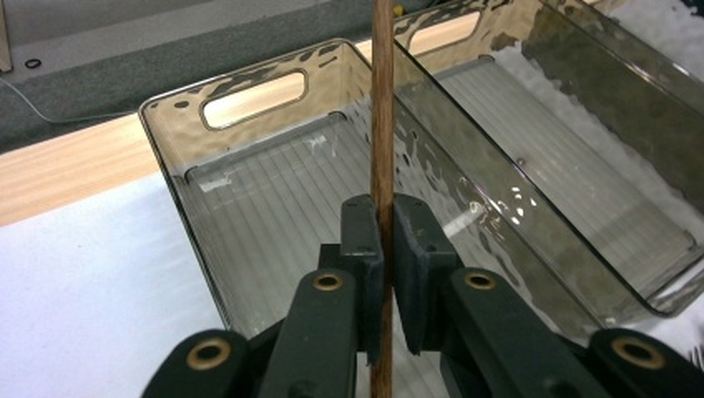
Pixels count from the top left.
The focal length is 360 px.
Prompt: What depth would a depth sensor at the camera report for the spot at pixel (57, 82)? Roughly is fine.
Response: ~109 centimetres

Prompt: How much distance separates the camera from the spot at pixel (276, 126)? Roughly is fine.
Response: ~31 centimetres

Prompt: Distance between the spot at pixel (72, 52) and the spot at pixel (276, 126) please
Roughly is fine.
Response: ~120 centimetres

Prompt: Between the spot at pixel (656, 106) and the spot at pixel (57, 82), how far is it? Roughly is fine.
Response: ~142 centimetres

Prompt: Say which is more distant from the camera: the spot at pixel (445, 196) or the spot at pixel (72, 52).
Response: the spot at pixel (72, 52)

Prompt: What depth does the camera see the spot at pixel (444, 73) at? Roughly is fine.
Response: ~37 centimetres

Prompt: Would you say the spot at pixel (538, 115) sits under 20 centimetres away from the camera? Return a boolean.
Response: false

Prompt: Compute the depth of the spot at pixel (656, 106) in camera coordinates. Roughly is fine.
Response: ~28 centimetres

